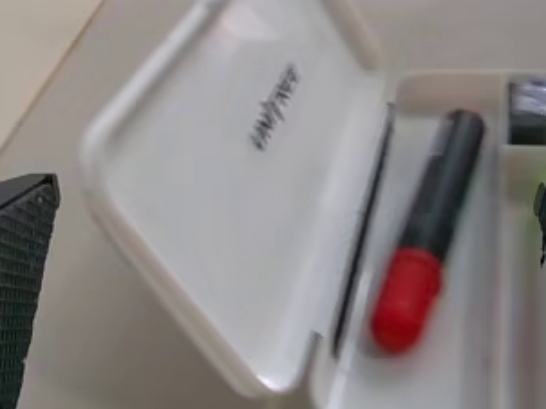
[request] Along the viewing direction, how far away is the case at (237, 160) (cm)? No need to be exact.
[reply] 21
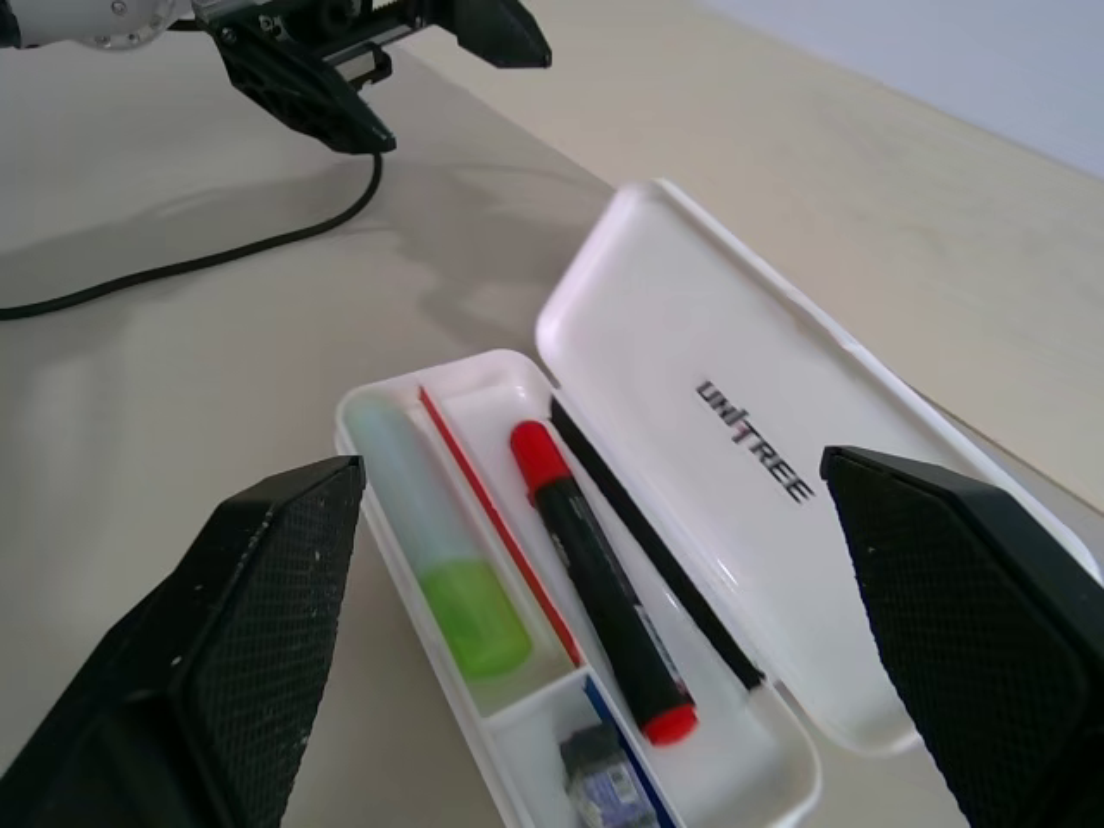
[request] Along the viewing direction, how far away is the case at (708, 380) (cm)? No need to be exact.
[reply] 22
